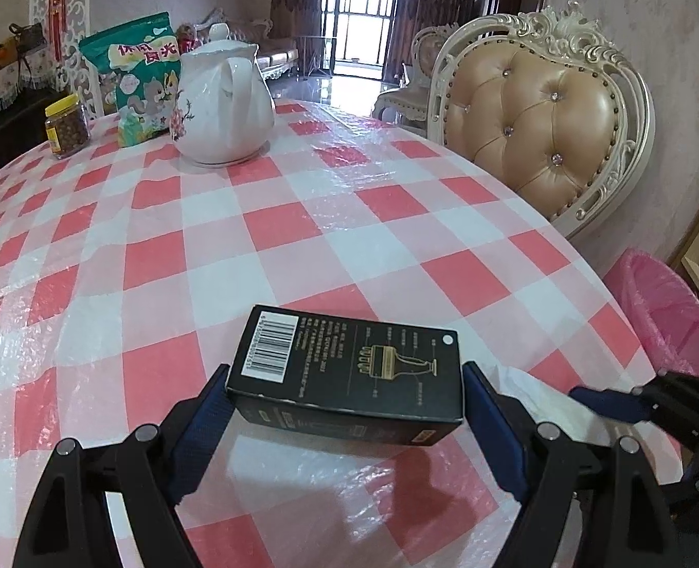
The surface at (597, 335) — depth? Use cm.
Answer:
Roughly 20.5 cm.
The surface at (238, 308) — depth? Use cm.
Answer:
Roughly 19.7 cm.
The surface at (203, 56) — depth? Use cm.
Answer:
Roughly 23.5 cm.
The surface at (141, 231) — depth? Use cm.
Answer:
Roughly 24.2 cm.
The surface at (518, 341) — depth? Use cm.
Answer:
Roughly 19.7 cm.
